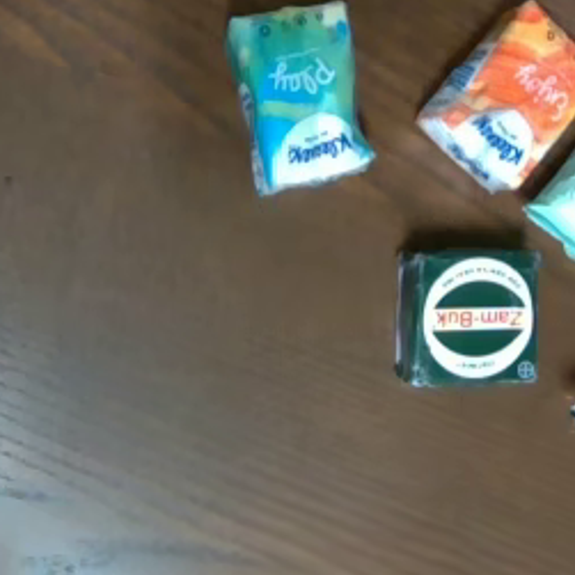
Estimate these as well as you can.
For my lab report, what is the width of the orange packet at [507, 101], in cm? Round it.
5 cm
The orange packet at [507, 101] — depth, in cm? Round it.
33 cm
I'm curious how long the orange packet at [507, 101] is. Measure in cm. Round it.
7 cm
